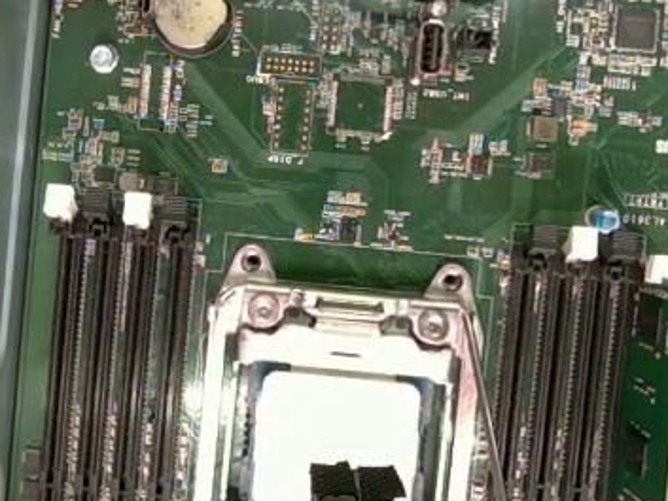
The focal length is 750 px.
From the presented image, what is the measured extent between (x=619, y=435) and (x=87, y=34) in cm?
18.3

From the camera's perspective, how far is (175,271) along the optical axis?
20.6 centimetres

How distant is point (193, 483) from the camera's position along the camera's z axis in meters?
0.212

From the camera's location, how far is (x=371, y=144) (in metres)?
0.207

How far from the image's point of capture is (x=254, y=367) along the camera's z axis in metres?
0.206

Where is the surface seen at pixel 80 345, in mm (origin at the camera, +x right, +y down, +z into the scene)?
(-70, 26, 206)

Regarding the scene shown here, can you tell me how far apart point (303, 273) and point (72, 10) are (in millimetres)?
98

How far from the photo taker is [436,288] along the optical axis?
0.209 meters

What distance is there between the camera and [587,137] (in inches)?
8.19

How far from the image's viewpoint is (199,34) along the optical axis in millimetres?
198

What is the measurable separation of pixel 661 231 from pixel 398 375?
8.3cm

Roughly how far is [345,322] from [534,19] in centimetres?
9.8

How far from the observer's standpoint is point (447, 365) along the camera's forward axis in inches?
8.11

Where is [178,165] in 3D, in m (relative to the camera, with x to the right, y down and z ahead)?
(-0.043, -0.024, 0.206)

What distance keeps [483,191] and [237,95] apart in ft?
0.240

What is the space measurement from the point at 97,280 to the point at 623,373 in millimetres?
146

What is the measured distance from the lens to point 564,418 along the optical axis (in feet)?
0.692

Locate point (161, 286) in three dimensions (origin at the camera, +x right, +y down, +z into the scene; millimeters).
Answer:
(-47, 10, 206)
